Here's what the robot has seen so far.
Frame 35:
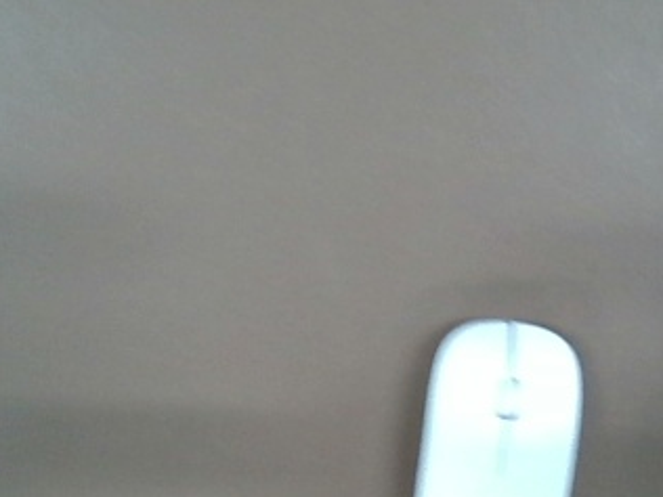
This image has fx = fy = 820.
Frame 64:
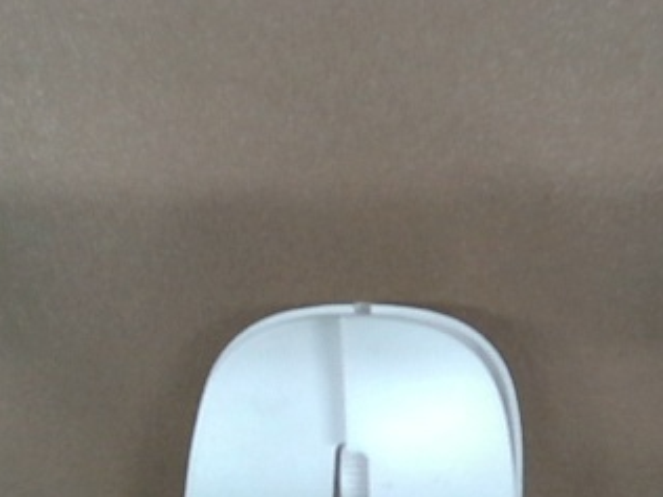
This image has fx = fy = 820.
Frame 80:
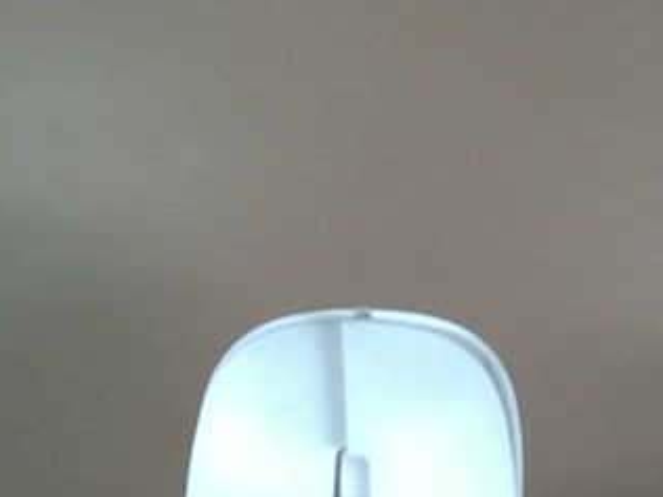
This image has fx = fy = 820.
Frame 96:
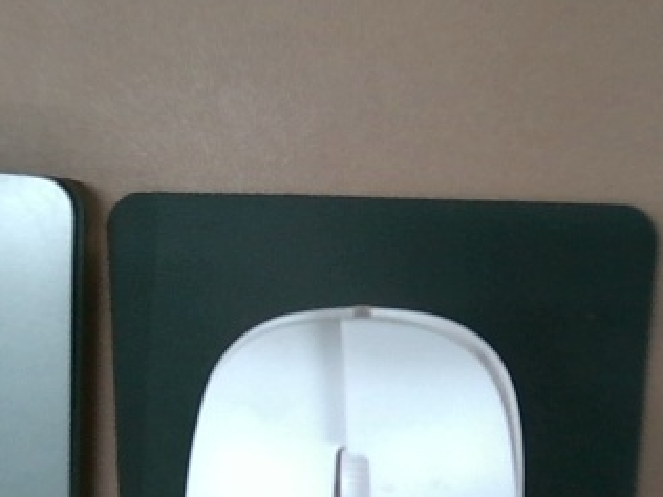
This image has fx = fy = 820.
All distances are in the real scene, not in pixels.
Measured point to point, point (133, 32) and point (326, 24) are 2in apart.
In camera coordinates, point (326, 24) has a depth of 9in.
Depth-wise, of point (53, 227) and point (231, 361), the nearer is point (231, 361).
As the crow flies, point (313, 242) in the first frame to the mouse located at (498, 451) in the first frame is 4in.
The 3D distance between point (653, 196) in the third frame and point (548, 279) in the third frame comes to 2in.
